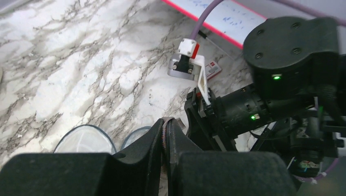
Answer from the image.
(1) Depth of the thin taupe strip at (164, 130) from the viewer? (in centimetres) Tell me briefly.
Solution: Looks like 11.4 cm.
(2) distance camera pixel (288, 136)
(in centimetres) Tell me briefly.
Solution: 34.7 cm, roughly.
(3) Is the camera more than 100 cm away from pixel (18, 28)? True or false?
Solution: False.
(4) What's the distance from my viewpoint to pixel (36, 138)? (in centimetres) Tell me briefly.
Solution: The depth is 37.5 cm.
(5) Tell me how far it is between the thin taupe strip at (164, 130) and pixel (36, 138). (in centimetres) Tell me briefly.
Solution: Around 39.5 cm, point to point.
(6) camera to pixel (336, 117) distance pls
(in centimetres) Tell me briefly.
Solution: Estimated at 17.2 cm.
